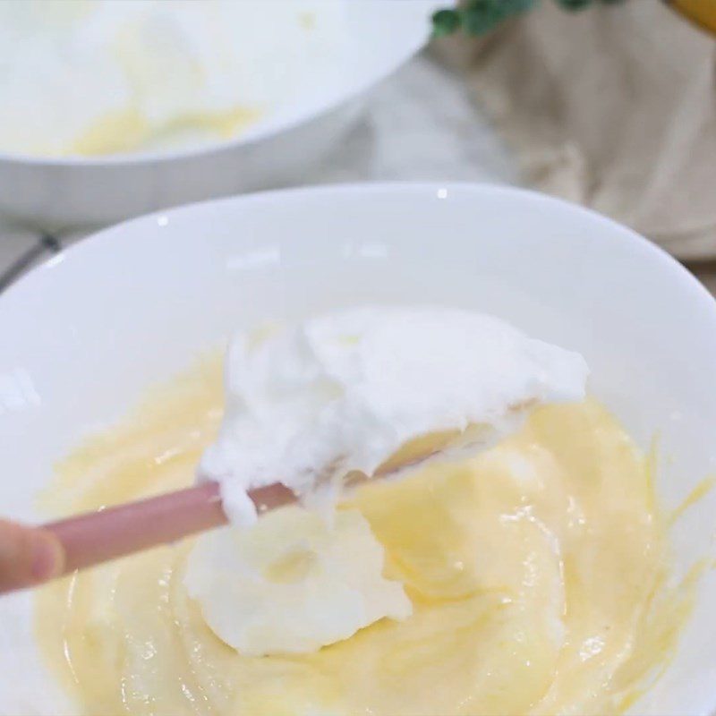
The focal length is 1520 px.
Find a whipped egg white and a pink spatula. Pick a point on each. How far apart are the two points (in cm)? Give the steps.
Whipped egg white: at (373, 393), depth ≈ 42.0 cm
Pink spatula: at (150, 522), depth ≈ 39.4 cm
Difference in the image plane ≈ 6.6 cm
Depth difference = 42.0 - 39.4 = 2.6 cm
Straight-line distance = √(difference in the image plane² + depth difference²) = √(6.6² + 2.6²) = 7.1 cm
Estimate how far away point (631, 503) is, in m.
0.479
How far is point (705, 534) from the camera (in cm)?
44.2
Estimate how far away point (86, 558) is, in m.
0.381
